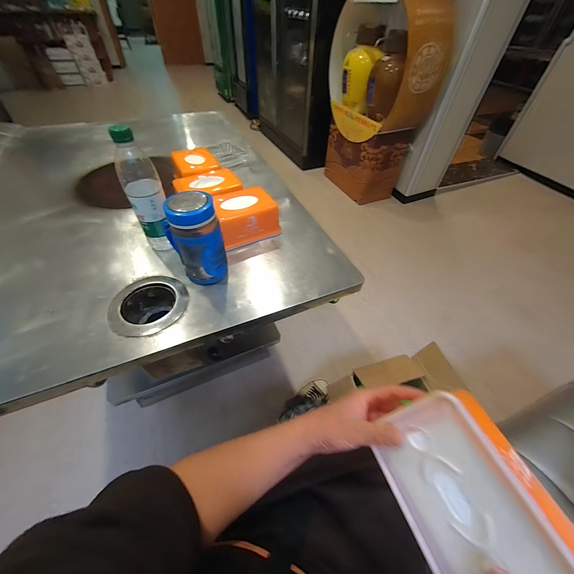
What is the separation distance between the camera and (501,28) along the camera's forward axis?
4.201 feet

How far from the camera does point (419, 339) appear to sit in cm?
122.4

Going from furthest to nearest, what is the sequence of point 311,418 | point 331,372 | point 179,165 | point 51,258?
point 331,372 > point 179,165 > point 51,258 > point 311,418

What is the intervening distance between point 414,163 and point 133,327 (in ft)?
6.774

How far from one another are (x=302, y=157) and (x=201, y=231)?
88.73 inches

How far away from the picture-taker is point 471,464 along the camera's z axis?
0.746 ft

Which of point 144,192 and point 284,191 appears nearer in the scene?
point 144,192

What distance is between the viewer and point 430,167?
5.960ft

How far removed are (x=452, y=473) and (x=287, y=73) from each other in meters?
2.897

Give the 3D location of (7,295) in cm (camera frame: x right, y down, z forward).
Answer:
(-49.9, 1.5, 45.3)

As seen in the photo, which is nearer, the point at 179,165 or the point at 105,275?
the point at 105,275

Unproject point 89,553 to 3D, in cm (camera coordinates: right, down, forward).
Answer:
(-13.7, 18.6, 17.6)

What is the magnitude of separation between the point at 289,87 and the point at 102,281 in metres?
2.636

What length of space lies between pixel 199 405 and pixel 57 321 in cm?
70.3

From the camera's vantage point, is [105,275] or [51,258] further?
[51,258]

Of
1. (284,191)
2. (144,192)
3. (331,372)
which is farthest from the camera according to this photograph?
(331,372)

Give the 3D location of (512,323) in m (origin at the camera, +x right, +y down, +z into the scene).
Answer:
(1.094, 0.179, 1.229)

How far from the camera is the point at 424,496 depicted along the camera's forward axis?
25.1 centimetres

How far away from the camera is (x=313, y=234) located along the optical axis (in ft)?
1.949

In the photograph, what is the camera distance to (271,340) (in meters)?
0.958

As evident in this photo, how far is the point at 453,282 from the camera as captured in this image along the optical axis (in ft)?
4.849

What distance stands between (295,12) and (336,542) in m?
2.903

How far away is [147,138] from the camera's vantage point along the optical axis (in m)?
1.062
